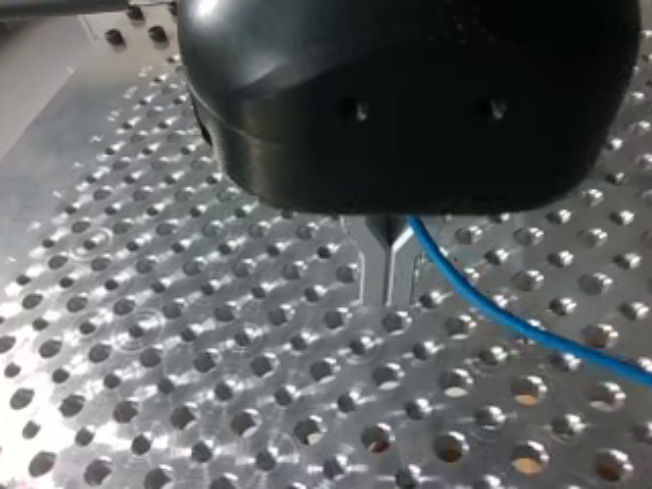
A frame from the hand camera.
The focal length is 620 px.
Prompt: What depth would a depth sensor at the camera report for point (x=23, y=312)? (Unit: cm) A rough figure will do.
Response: 24 cm

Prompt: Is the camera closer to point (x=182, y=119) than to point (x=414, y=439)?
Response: Nope

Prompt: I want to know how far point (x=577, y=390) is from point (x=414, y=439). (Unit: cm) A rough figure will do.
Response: 5 cm

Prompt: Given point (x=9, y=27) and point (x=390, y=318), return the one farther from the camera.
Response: Point (x=9, y=27)

